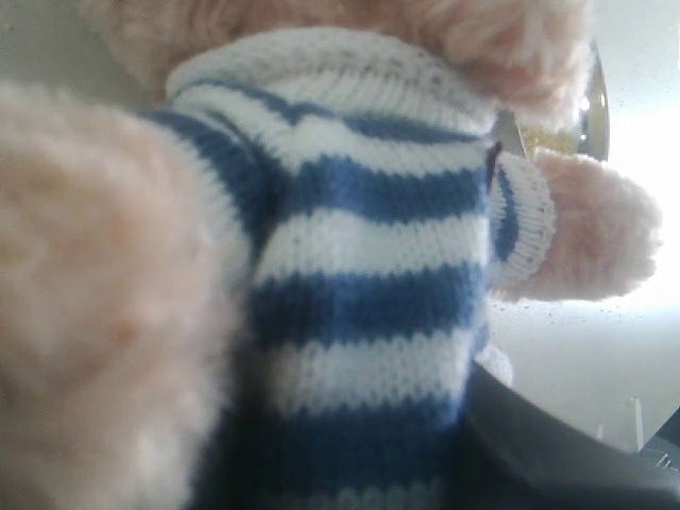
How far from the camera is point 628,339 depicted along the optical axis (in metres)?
0.559

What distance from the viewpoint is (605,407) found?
498mm

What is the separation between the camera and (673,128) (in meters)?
0.771

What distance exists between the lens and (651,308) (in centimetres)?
62.8

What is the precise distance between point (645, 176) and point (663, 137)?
0.407ft

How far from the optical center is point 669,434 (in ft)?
2.116

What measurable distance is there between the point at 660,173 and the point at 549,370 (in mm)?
431

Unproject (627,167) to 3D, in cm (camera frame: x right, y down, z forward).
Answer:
(32.8, -7.3, 59.9)

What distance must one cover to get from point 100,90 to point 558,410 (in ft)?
1.317

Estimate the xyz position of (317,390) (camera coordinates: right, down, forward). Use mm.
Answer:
(-3, 22, 72)

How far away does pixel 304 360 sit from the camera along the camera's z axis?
0.072m

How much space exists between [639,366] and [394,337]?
60.8cm

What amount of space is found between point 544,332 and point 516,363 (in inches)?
2.05

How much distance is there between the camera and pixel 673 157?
758 mm

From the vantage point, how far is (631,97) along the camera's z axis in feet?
2.060

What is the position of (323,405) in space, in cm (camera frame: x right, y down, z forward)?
(-0.2, 2.4, 7.2)

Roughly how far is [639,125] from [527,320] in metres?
0.390

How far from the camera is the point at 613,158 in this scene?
566 mm
